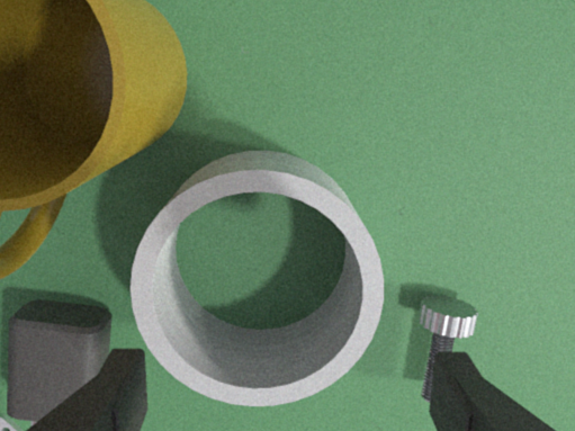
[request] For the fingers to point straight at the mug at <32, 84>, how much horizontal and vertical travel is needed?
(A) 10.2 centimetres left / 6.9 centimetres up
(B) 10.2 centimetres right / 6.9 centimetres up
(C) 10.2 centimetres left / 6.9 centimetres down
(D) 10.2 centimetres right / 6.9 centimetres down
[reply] A
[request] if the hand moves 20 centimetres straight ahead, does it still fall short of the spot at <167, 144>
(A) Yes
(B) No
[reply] B
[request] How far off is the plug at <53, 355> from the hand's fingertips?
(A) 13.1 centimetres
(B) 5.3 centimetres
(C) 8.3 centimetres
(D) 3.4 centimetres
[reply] A
